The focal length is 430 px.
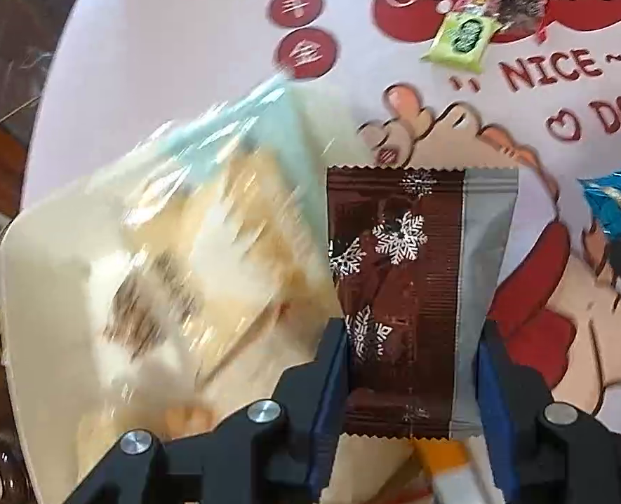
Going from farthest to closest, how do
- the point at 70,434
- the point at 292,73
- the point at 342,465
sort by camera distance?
1. the point at 292,73
2. the point at 70,434
3. the point at 342,465

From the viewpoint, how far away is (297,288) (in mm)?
230

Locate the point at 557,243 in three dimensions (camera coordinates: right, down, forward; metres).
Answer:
(0.162, -0.004, 0.253)

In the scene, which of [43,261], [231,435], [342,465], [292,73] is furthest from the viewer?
[292,73]

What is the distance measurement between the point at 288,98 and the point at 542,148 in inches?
7.40

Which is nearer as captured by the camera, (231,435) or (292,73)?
(231,435)

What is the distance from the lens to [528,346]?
0.786ft

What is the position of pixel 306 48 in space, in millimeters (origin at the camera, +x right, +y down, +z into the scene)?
(-9, -175, 346)

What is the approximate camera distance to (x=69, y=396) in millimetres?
255

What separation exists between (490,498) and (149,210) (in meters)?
0.237

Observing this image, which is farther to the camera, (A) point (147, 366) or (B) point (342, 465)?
(A) point (147, 366)

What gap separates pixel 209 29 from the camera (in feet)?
1.252

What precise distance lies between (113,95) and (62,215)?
0.603 feet

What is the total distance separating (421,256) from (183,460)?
7.5 centimetres

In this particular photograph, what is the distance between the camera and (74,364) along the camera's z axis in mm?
274

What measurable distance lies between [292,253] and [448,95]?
0.182 metres

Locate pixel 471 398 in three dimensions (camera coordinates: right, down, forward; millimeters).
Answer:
(43, 41, 109)

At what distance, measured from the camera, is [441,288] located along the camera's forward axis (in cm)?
10.8

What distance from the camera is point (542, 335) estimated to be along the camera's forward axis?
0.239 metres

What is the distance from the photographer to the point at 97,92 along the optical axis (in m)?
0.392

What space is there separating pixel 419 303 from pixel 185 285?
0.525 ft

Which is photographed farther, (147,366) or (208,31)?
(208,31)

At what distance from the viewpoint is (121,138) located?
361mm
